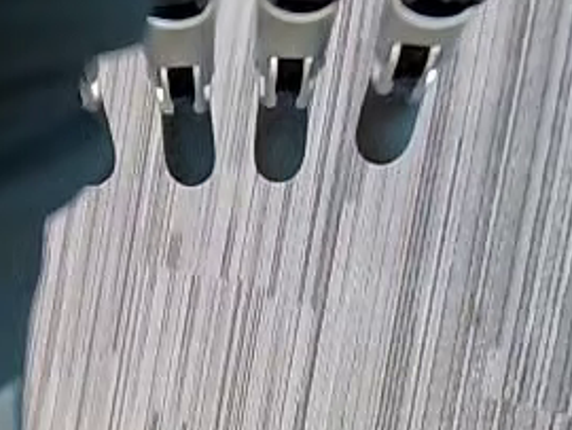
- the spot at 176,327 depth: 0.855 meters
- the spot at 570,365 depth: 0.607 meters
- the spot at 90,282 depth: 0.970 meters
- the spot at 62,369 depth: 0.971 meters
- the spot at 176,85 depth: 0.151 meters
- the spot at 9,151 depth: 0.054 meters
